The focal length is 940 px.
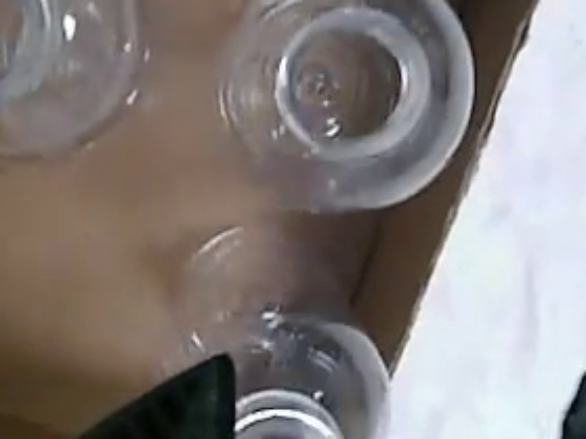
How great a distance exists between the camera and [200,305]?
0.831ft

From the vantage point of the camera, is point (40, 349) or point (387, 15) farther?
point (40, 349)

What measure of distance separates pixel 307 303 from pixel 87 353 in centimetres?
6.1

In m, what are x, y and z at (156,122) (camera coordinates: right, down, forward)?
(-0.035, -0.025, 0.248)

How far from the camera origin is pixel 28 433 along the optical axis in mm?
245

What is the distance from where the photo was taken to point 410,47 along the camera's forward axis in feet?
0.455

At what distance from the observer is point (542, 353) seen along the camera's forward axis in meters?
0.264

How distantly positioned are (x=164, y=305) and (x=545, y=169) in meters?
0.110

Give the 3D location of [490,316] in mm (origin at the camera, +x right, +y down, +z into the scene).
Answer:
(55, 27, 263)

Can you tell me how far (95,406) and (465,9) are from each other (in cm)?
14.2

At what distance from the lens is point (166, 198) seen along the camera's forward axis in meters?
0.250

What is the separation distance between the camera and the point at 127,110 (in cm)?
24.8

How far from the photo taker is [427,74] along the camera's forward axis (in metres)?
0.141

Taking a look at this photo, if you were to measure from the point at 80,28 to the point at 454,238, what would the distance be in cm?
14.3

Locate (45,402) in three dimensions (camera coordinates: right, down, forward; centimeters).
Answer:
(-6.7, 4.9, 25.3)

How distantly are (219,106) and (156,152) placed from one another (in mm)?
20

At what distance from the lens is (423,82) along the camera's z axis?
14.1 centimetres

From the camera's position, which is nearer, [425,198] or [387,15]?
[387,15]

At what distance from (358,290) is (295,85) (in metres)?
0.120

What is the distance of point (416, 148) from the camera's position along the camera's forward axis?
5.76 inches

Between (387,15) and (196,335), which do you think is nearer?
(387,15)
